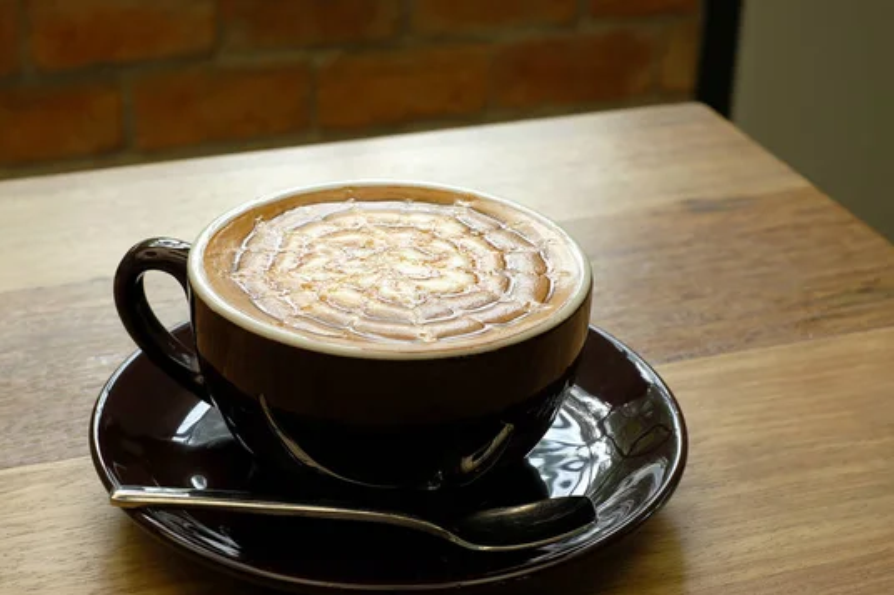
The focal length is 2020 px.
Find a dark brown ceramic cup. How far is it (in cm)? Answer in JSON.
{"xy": [354, 385], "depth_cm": 50.1}
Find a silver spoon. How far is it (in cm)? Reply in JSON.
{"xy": [456, 530], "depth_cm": 51.1}
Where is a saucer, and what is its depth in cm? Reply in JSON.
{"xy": [386, 560], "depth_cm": 50.8}
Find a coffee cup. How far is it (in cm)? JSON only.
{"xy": [374, 329], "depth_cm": 51.2}
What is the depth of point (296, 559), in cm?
50.6
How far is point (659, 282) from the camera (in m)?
0.68
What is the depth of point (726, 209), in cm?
73.7
